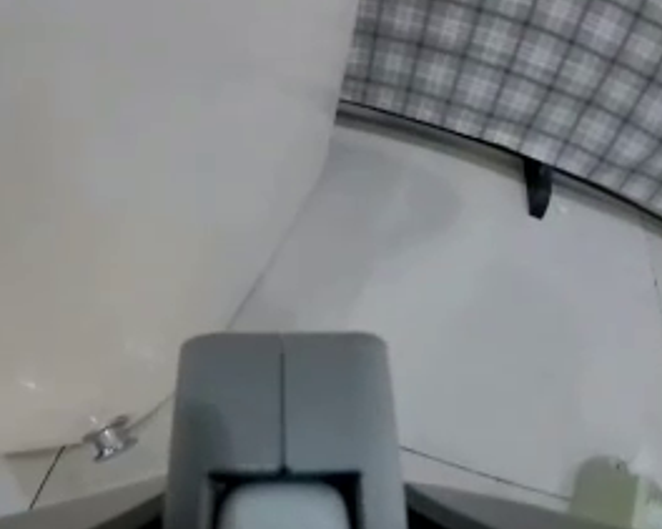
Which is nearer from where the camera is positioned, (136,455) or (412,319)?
(136,455)

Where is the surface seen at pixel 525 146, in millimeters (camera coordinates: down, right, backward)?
(-216, 352, -645)

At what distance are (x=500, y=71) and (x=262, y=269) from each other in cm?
49.1

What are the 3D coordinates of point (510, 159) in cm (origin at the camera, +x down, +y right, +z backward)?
(-21.1, 35.4, -71.3)

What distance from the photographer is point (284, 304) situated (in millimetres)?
487

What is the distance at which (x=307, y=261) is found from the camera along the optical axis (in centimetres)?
53.1

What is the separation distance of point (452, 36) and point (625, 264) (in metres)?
0.497

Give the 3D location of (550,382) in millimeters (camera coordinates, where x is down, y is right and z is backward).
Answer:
(154, 299, -463)

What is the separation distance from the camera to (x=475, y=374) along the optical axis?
0.459m

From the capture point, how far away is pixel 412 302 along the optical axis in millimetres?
512

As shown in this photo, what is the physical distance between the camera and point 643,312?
21.73 inches

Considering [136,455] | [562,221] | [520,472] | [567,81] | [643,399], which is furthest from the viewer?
[562,221]

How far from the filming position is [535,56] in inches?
20.63

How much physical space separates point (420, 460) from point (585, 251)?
48.0cm

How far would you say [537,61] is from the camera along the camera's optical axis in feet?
1.732

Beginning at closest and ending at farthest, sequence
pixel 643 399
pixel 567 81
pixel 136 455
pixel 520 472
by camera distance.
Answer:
1. pixel 136 455
2. pixel 520 472
3. pixel 643 399
4. pixel 567 81

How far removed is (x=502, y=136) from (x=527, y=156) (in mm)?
90

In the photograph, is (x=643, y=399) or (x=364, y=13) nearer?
(x=643, y=399)

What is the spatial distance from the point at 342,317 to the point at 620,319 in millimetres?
461

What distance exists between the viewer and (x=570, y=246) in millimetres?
613

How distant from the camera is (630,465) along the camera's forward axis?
40.2 cm

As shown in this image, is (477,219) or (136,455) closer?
(136,455)

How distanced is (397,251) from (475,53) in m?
0.344
